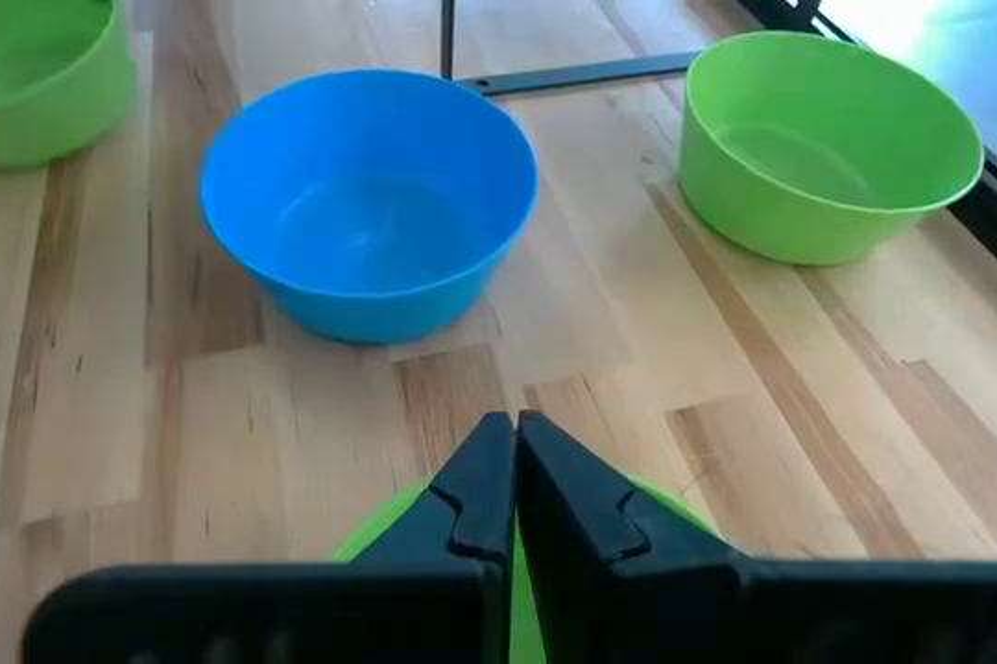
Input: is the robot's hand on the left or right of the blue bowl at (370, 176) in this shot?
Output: Right
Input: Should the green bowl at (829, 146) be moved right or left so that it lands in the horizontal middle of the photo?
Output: Left
